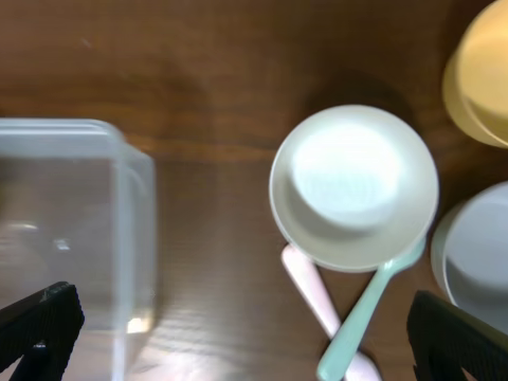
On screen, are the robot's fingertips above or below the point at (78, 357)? above
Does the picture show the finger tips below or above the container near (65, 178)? below
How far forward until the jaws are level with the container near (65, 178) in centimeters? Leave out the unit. 21.4
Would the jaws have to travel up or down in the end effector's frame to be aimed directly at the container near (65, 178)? down
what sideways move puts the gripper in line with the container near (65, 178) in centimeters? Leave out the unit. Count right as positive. -16.0
